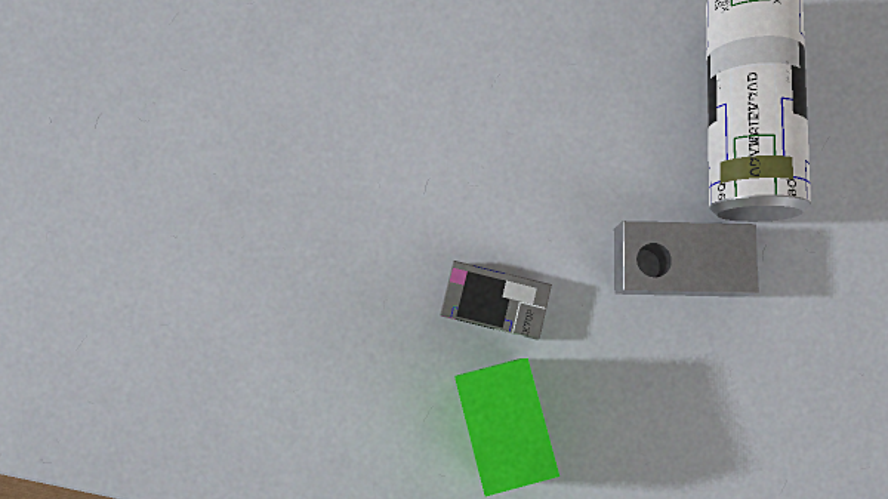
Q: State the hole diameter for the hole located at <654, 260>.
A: 0.020 meters
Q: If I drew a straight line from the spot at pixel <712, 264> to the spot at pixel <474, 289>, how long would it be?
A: 0.134 meters
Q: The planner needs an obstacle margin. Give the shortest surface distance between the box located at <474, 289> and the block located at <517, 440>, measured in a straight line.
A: 0.013 meters
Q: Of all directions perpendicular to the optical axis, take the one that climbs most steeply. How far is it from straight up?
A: 81°
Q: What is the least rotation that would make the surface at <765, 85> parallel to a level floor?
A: 11°
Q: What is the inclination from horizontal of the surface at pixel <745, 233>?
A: 0°
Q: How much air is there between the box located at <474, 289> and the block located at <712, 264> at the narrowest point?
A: 0.039 meters
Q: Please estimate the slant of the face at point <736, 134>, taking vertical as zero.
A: 44°
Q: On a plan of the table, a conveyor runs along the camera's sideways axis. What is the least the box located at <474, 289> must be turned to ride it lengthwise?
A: 14°
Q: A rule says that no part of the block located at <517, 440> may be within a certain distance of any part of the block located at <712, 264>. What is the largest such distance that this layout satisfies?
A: 0.068 meters
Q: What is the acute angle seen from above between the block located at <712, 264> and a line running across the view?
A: 2°
